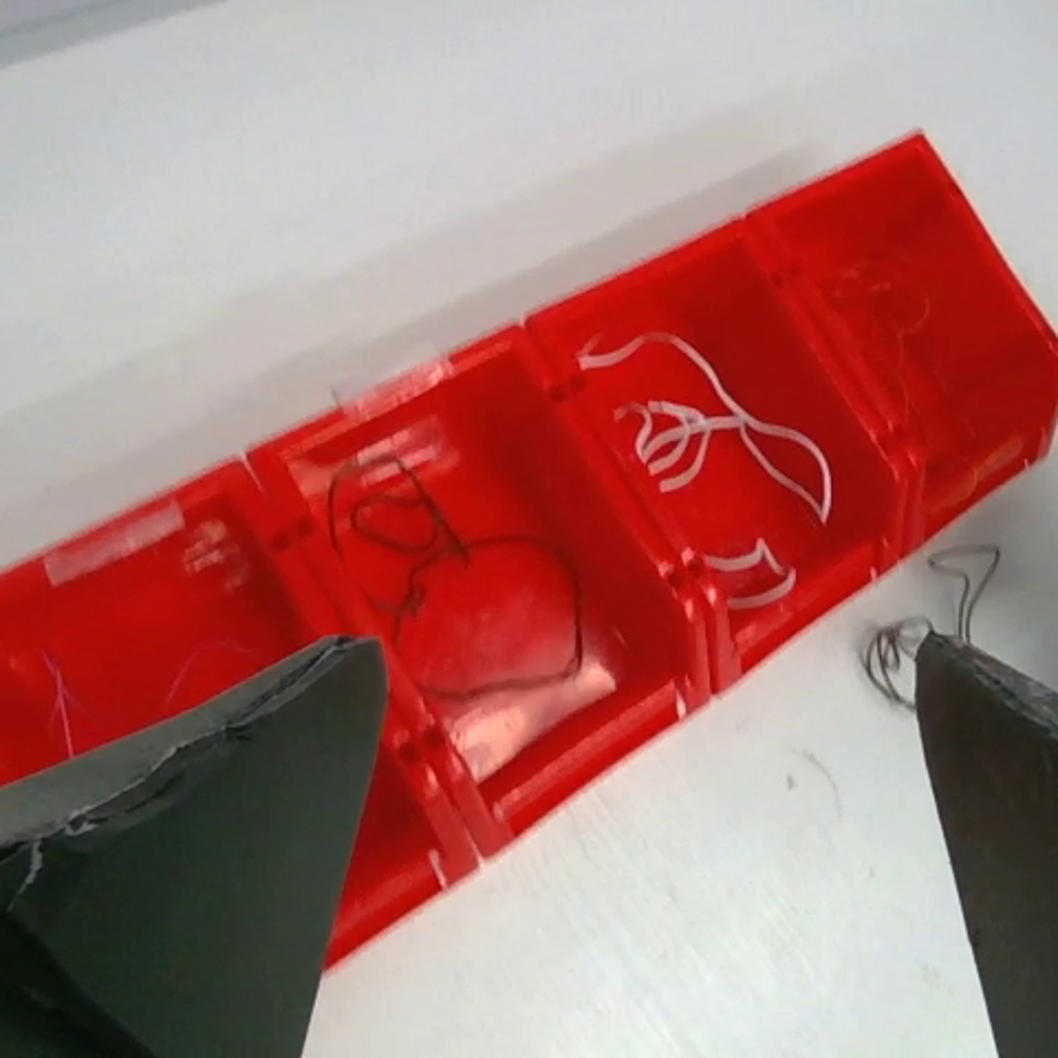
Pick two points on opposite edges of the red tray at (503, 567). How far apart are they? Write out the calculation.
Actual size ~ 17.8 cm
Opposite edges: (385, 386), (613, 761)
Size in pixels = sqrt((613 - 385)**2 + (761 - 386)**2) = 439 px
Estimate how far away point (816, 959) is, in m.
0.45
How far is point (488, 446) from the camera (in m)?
0.45
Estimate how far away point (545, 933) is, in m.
0.42
